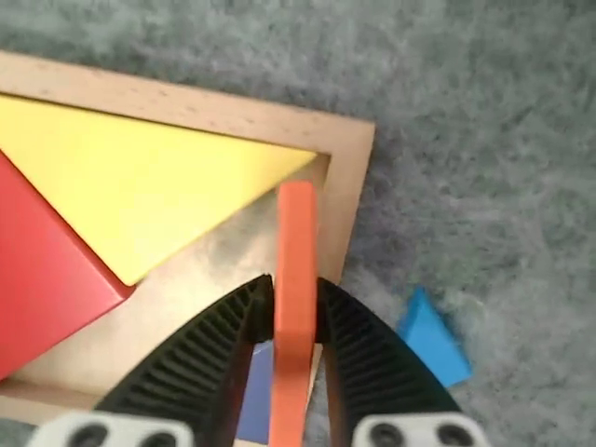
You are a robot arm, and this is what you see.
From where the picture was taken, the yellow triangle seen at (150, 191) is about 4.7 in away.
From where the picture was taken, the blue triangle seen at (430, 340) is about 5.2 in away.
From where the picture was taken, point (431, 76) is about 4.5 in away.
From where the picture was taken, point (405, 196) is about 5.0 in away.
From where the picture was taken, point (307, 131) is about 4.4 in away.
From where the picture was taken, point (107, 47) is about 4.7 in away.
